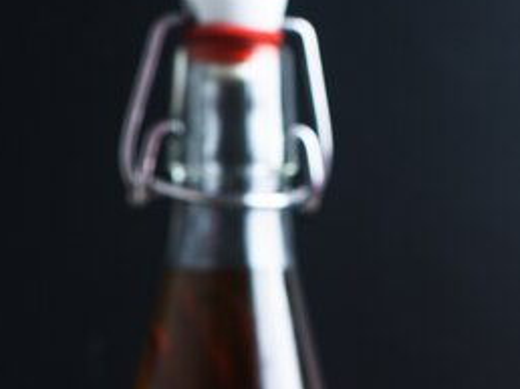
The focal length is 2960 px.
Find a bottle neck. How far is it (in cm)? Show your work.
Position in the image: (228, 238)
Endpoints: (170, 234), (293, 242)
Size in the image = sqrt((293 - 170)^2 + (242 - 234)^2) = 123 px
True size ≈ 3.7 cm
Distance from the camera = focal length * true size / size in the image = 2960 * 3.7 / 123 = 89.0 cm
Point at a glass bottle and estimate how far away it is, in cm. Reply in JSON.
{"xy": [228, 295], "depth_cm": 88.6}
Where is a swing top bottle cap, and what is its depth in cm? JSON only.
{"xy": [236, 5], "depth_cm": 83.9}
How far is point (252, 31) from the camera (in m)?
0.851
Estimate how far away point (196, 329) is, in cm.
88.8
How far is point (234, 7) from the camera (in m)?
0.840
